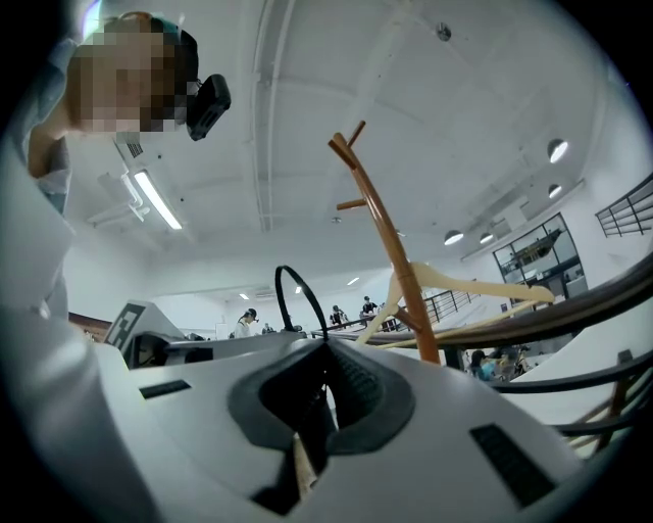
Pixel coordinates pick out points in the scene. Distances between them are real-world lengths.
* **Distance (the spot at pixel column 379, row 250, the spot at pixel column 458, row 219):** 301.8 cm
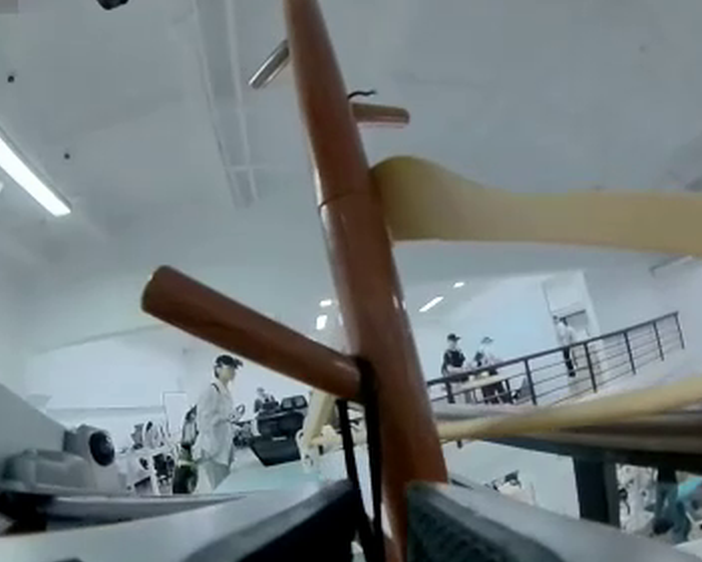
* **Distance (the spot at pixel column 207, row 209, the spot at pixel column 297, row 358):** 362.3 cm
